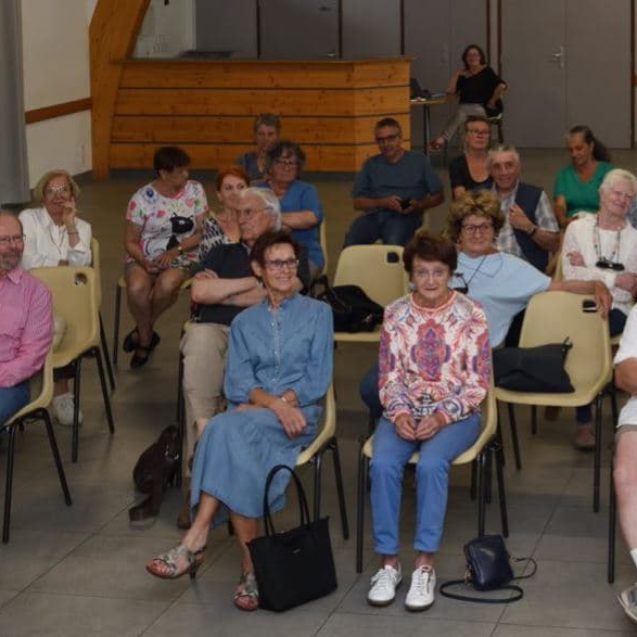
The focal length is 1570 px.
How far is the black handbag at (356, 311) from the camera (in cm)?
660.2
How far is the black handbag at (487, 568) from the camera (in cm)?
497.3
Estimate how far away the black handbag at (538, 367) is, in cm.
574.2
